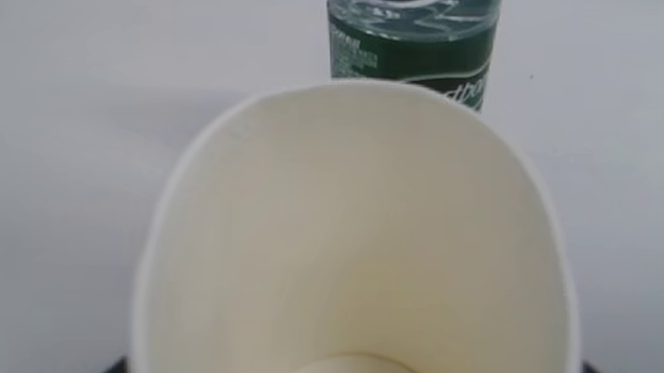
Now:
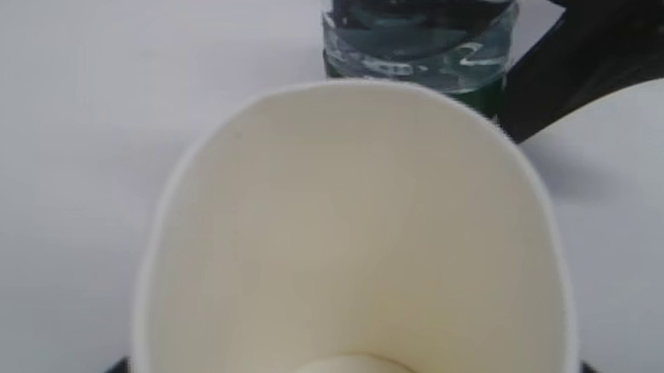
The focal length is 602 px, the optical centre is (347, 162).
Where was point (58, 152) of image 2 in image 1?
[60, 106]
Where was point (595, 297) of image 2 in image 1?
[571, 235]
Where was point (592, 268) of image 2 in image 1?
[567, 210]
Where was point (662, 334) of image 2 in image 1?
[629, 265]
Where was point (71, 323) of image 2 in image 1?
[84, 256]
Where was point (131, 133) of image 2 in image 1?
[131, 89]
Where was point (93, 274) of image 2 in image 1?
[103, 214]
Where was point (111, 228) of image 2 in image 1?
[116, 175]
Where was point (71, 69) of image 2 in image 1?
[68, 30]
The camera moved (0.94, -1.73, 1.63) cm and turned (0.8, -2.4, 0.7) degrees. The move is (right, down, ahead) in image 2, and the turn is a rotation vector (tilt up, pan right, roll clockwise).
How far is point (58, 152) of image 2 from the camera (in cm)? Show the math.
In image 1: (60, 106)
Lens distortion: small
Corrected for the turn = (60, 106) rotated by (-0.8, 2.4, -0.7) degrees = (90, 119)
Disparity in y = 119 - 152 = -33 px
Pixels from centre = 119 - 162 = -43 px
Depth = (focal length × move down - pixels from centre × move ahead) / disparity = (602 × (-1.73) - (-43) × 1.63) / (-33) = (-1041.46 - (-70.09)) / (-33) = -971.37 / (-33) = 29.4 cm
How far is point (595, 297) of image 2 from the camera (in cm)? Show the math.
In image 1: (571, 235)
Lens distortion: small
Corrected for the turn = (571, 235) rotated by (-0.8, 2.4, -0.7) degrees = (602, 242)
Disparity in y = 242 - 297 = -55 px
Pixels from centre = 242 - 162 = 80 px
Depth = (focal length × move down - pixels from centre × move ahead) / disparity = (602 × (-1.73) - 80 × 1.63) / (-55) = (-1041.46 - 130.4) / (-55) = -1171.86 / (-55) = 21.3 cm
